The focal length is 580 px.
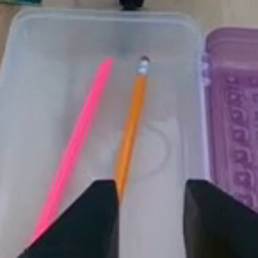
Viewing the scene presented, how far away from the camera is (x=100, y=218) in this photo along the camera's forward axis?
0.087 meters

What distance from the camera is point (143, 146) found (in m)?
0.377

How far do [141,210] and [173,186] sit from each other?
0.088ft

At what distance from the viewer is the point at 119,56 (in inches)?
16.56

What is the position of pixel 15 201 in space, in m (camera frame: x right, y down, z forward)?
(-0.069, 0.044, 0.346)

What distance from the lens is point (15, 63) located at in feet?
1.281

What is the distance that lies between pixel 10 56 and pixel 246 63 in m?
0.170

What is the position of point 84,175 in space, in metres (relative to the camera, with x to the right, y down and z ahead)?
(-0.028, 0.029, 0.361)

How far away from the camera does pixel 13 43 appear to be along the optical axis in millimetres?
389

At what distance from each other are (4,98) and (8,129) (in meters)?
0.022

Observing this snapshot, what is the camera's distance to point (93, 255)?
74 millimetres

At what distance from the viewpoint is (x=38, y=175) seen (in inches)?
14.13

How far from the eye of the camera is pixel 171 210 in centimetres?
34.9

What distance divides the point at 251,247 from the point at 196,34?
1.067ft
